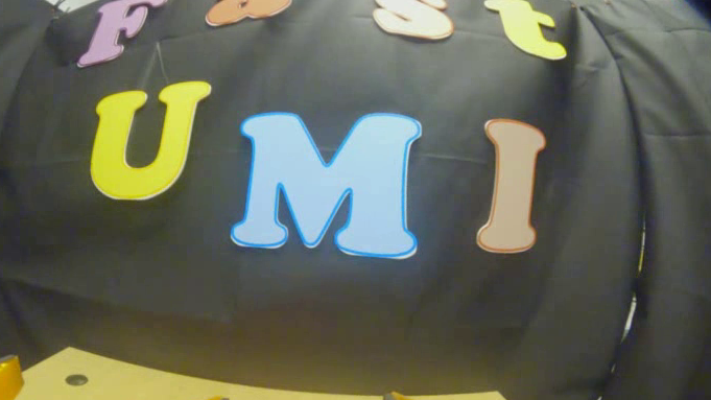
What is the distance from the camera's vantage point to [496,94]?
67.3 centimetres

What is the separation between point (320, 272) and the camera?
605 mm

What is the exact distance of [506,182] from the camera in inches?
25.08

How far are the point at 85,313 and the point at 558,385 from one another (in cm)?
115.0

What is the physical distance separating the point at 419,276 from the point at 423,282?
17 mm

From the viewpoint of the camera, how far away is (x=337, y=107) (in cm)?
65.7

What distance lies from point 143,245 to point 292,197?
33.7cm

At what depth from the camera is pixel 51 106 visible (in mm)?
631

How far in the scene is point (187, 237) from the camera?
1.966 feet

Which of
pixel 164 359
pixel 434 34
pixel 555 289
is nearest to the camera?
pixel 164 359

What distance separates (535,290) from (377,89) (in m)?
0.584

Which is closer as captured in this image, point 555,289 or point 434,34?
point 555,289

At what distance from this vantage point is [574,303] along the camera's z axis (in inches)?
24.01

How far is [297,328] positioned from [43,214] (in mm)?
723

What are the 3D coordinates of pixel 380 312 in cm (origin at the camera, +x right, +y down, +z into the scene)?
(5.3, 24.3, 60.9)

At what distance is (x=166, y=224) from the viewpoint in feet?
1.967

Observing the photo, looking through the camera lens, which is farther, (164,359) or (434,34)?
(434,34)

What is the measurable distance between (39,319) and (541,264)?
1257mm

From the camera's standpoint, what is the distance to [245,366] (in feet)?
1.897

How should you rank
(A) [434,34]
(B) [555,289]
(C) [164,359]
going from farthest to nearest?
(A) [434,34], (B) [555,289], (C) [164,359]

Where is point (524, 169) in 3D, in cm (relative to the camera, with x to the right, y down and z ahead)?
(35.6, -8.7, 64.1)

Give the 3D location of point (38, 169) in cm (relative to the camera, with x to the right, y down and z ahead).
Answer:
(-82.0, -15.4, 58.7)
